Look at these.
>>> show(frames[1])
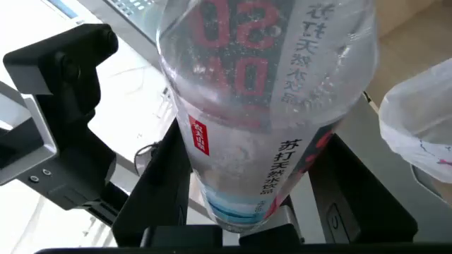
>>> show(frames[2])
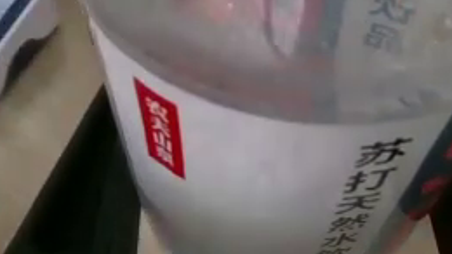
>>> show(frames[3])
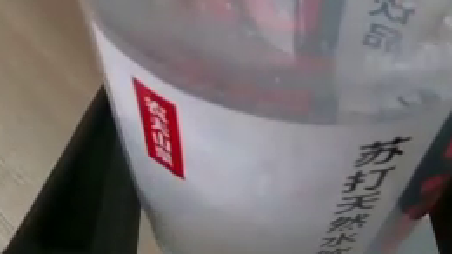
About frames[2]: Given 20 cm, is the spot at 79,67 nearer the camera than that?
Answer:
No.
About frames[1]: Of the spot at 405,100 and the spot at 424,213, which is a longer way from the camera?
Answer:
spot at 424,213
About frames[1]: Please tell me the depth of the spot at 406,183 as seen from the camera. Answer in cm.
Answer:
118.2
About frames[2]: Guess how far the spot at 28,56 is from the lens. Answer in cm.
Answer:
46.2
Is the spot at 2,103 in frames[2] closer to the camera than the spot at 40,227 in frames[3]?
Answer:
No.
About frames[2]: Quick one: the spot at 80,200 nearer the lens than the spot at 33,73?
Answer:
Yes.
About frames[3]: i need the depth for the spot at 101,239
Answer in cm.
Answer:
8.5
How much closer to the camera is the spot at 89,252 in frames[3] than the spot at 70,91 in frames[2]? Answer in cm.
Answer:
38.3
